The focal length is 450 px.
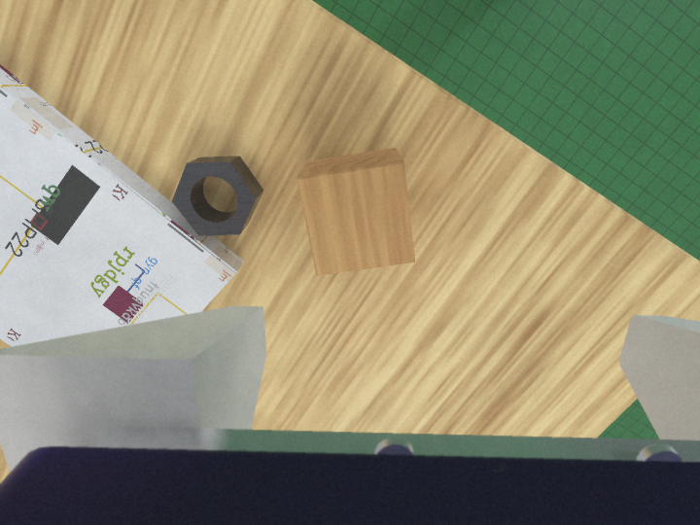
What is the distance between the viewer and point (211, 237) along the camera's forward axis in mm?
258

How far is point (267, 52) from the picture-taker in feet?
0.740

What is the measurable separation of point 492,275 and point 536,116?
29.44 inches

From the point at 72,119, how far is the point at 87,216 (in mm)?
52

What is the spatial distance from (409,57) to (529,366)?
727 mm

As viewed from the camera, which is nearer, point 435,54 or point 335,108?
point 335,108

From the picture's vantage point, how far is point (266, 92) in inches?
9.15

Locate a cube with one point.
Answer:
(357, 211)

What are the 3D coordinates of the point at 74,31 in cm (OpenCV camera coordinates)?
(-13.7, -11.5, 22.3)

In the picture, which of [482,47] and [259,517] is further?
[482,47]

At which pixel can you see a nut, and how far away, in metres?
[202,209], 0.244 metres

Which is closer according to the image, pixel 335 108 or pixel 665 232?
pixel 335 108

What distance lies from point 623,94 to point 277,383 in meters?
0.915

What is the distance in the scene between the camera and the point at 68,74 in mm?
230

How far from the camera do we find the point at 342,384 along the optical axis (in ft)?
0.979

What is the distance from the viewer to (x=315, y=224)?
0.681 feet

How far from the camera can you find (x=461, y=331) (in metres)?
0.282

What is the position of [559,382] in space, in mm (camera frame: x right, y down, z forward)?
(138, 79, 296)

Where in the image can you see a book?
(88,233)

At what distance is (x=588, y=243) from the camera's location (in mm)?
260
